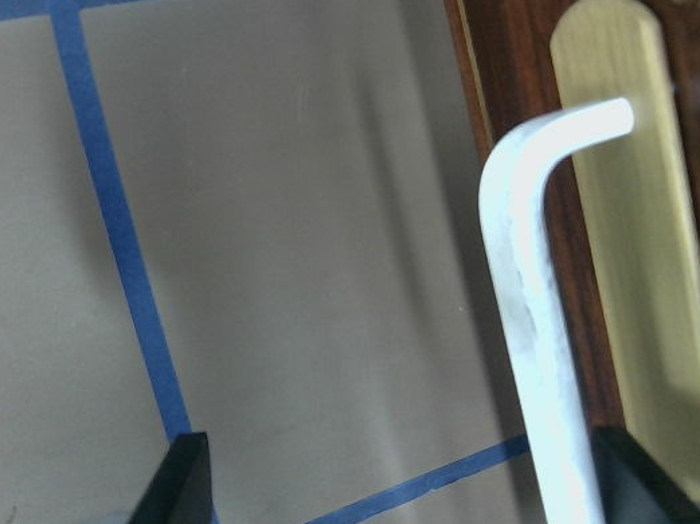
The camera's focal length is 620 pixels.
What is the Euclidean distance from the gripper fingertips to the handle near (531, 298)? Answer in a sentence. It's 5.2 cm.
